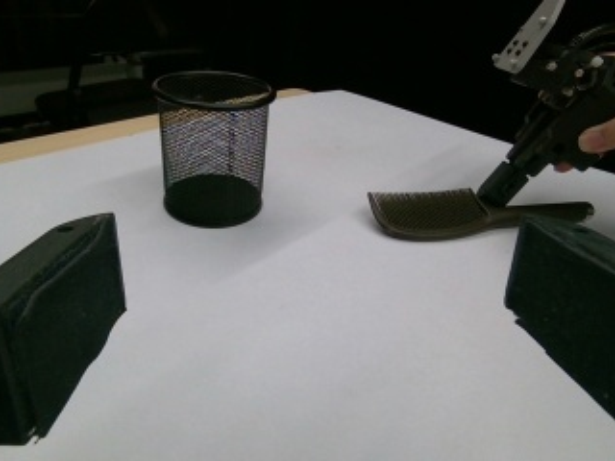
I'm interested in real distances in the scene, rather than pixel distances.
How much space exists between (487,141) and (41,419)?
0.609 metres

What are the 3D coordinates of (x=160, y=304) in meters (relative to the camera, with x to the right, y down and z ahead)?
(-0.090, 0.045, 0.250)

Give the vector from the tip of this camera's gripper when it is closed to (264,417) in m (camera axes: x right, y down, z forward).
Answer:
(-0.025, 0.088, 0.086)

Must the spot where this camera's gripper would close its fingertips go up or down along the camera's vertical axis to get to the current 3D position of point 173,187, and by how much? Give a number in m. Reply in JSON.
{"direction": "up", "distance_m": 0.035}

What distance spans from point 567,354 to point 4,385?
10.0 cm

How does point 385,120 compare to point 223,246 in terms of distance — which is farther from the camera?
point 385,120

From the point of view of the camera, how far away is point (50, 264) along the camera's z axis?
0.065 m

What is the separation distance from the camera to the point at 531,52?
1.020ft

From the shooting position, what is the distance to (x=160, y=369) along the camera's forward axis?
0.212 meters

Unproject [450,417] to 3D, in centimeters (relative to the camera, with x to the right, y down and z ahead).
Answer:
(7.2, 9.4, 21.2)

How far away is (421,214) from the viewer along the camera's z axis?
364mm

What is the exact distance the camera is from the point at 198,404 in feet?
0.653

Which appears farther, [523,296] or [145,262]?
[145,262]

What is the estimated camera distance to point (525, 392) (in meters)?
0.231

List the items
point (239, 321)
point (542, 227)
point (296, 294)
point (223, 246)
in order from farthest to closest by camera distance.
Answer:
point (223, 246), point (296, 294), point (239, 321), point (542, 227)

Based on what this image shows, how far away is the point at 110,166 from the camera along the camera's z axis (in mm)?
391

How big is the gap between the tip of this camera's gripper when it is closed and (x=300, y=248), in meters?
0.206

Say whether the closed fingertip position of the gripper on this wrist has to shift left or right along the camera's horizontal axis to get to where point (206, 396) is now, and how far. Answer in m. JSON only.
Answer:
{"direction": "left", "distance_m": 0.055}

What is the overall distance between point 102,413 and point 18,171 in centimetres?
27.5

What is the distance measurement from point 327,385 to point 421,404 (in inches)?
1.93

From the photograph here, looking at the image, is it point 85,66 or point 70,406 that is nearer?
point 70,406

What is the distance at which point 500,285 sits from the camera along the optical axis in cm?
30.9

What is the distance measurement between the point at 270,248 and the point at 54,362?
0.247m

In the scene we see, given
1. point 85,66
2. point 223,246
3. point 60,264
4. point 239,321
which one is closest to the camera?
point 60,264

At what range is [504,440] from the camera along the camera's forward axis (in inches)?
8.07

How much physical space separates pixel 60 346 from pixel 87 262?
0.015 m

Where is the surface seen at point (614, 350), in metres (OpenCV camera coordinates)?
(0.055, 0.022, 0.077)
